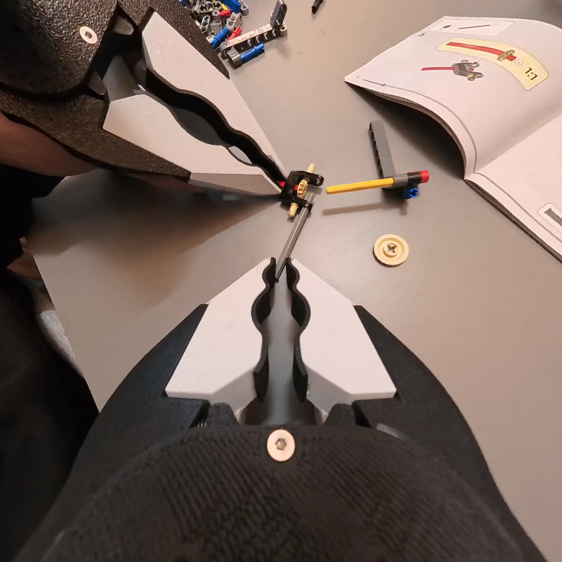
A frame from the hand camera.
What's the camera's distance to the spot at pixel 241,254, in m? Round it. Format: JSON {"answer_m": 0.16}
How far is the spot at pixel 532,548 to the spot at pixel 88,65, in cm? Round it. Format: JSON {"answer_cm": 19}
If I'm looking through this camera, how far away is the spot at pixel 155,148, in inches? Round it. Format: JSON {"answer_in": 5}
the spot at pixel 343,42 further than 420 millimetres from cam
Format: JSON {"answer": false}
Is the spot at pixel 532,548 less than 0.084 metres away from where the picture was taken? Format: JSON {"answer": true}
